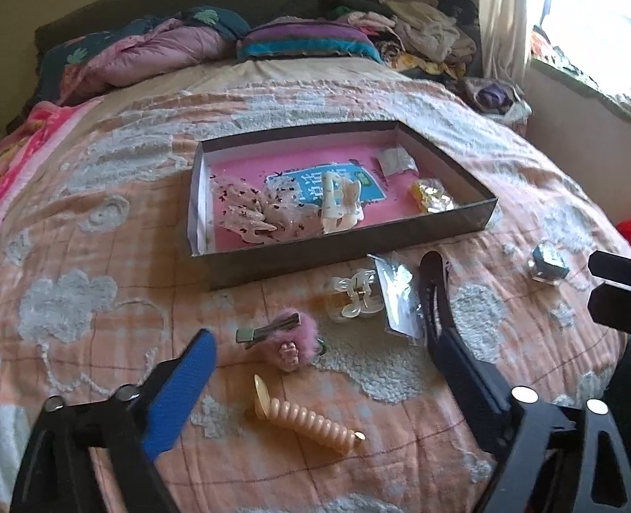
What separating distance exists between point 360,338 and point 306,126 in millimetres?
301

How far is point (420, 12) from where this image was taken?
129.1cm

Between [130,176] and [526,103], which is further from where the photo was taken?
[526,103]

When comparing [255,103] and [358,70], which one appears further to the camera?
[358,70]

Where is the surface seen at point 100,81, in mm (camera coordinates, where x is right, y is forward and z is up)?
(-895, 813, 717)

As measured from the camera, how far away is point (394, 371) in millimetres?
193

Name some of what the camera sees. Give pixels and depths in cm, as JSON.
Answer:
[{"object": "plastic packet", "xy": [396, 290], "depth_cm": 21.8}, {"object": "shallow dark box", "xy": [349, 257], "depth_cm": 25.0}, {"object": "cream spiral clip", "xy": [305, 420], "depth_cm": 16.0}, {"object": "pink fluffy clip", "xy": [291, 333], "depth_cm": 17.7}]

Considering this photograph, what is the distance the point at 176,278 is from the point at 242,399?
0.120m

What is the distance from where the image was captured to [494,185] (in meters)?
0.353

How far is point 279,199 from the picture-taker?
273mm

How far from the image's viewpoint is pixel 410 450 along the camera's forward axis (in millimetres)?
155

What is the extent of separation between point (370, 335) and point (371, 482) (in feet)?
0.353

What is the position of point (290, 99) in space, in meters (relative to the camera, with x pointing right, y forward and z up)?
(-0.057, 0.580, 0.343)

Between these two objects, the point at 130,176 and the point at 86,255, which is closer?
the point at 86,255

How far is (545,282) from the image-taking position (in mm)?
242

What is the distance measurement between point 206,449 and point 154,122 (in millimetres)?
584

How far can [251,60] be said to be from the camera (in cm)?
97.1

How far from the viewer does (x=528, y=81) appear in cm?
121.6
